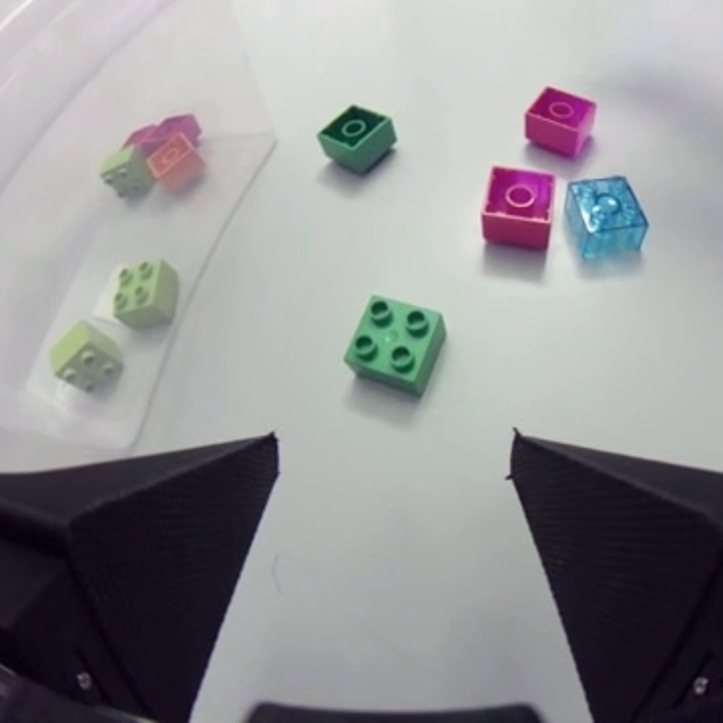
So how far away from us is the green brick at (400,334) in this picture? 183 mm
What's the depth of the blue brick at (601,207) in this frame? 190 mm
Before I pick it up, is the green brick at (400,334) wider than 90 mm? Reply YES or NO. NO
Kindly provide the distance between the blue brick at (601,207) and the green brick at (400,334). 110 mm
